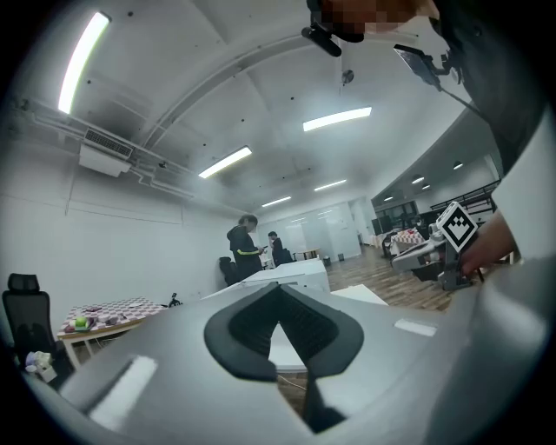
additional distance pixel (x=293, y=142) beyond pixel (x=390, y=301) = 1.92 m.
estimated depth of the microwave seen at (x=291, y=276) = 0.61 m.
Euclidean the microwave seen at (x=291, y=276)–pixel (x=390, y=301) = 2.07 m.
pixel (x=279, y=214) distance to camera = 6.58 m.
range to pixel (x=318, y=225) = 5.92 m.
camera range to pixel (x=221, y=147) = 2.95 m.
